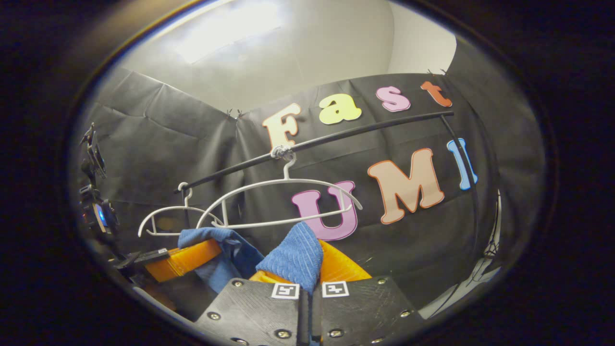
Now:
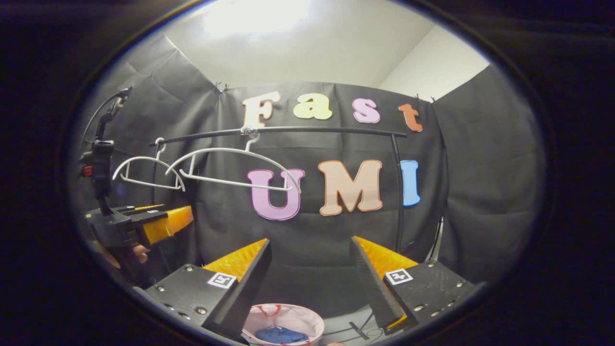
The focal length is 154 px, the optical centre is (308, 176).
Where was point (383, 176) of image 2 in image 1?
[437, 163]
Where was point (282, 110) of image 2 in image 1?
[308, 121]
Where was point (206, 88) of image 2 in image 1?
[219, 118]
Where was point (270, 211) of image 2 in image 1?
[326, 232]
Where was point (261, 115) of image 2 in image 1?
[287, 132]
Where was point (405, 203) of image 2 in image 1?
[463, 186]
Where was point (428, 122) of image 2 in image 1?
[452, 94]
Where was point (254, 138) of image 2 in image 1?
[290, 160]
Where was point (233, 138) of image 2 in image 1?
[266, 164]
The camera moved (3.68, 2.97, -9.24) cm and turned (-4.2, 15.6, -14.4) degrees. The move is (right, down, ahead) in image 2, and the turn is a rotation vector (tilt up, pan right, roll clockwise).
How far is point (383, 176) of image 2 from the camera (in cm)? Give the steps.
Match in image 1: (437, 163)
Lens distortion: too large to triangulate
Depth by eye ≈ 78.8 cm
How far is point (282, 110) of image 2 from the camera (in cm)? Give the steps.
Match in image 1: (308, 121)
Lens distortion: too large to triangulate
Depth by eye ≈ 88.0 cm
